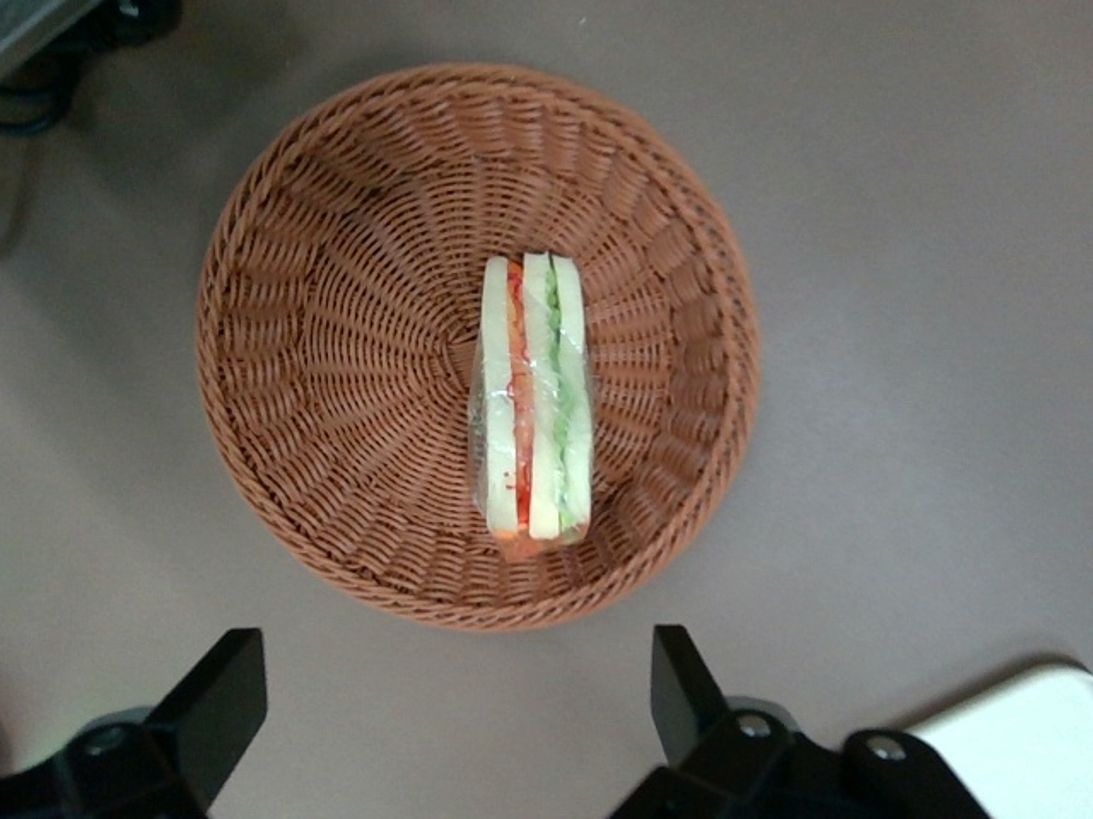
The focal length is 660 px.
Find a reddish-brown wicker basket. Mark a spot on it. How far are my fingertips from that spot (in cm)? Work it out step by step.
Where the fingertips would meet: pixel (502, 630), depth ≈ 16.3 cm
Reddish-brown wicker basket: pixel (359, 231), depth ≈ 36.9 cm
Ahead = object depth − fingertip depth = 36.9 − 16.3 = 20.6 cm
Right of the fingertips ≈ -9.5 cm
Down from the fingertips ≈ -15.7 cm
Straight-line distance = √(ahead² + right² + down²) = √(20.6² + (-9.5)² + (-15.7)²) = 27.6 cm
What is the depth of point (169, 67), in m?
0.373
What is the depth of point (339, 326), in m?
0.382
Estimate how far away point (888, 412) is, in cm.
38.1
